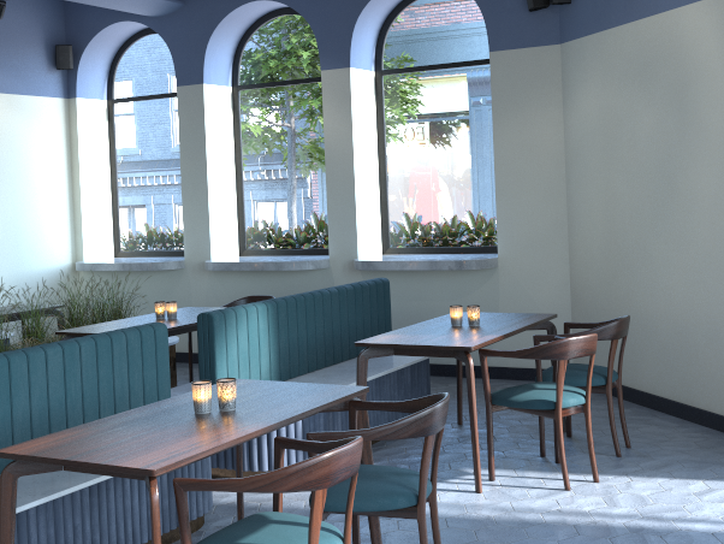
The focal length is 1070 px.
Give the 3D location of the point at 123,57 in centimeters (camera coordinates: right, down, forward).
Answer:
(-252, -227, 1108)

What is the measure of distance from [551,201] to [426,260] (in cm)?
111

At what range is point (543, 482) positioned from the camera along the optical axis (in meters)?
5.79

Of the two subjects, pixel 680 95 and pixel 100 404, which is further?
pixel 680 95

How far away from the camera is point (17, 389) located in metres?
4.60

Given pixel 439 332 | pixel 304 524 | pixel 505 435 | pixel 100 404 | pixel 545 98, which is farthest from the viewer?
pixel 545 98

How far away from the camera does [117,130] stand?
11189 mm

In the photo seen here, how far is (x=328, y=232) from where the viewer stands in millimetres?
9520

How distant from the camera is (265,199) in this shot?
409 inches

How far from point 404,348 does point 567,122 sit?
3.23m

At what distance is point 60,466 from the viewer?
3.68 metres

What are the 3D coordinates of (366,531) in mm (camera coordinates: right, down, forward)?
(17, 1205, 5061)

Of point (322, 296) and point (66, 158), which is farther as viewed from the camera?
point (66, 158)

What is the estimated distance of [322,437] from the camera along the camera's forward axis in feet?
12.8

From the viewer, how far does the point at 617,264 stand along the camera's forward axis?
308 inches

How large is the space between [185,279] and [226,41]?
234 centimetres

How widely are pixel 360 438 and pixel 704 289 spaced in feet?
13.3

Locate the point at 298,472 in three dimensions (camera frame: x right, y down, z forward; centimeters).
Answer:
(-19, 61, 327)

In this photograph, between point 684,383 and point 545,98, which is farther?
point 545,98

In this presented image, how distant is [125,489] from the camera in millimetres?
4622

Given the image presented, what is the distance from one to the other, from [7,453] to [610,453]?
12.6ft

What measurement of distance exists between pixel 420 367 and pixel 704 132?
2380 mm

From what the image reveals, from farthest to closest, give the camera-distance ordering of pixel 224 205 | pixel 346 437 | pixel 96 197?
pixel 96 197 → pixel 224 205 → pixel 346 437
